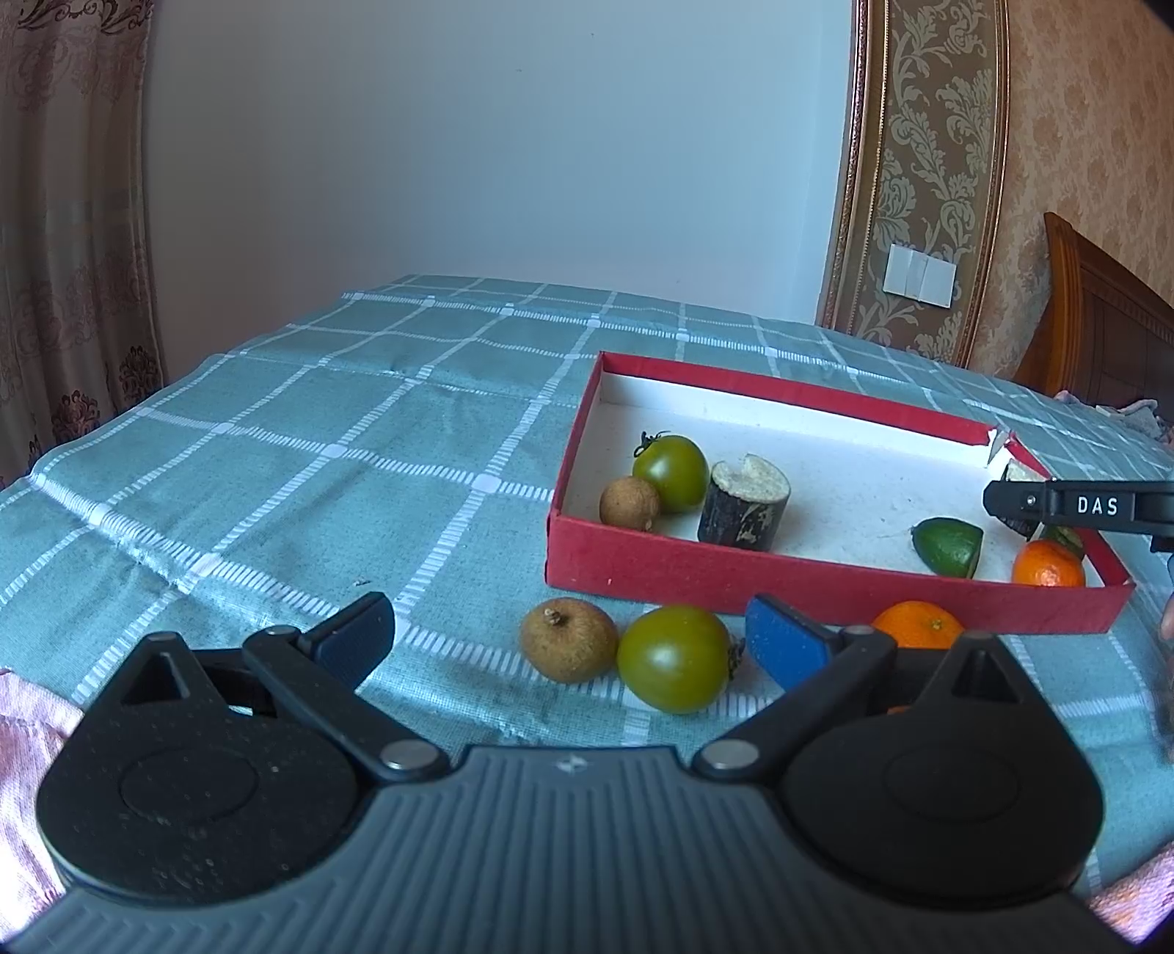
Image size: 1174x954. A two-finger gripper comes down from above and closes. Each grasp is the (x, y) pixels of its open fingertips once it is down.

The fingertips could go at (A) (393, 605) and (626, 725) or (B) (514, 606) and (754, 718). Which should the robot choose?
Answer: B

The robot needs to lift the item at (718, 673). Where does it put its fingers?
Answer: [[498, 622], [752, 707]]

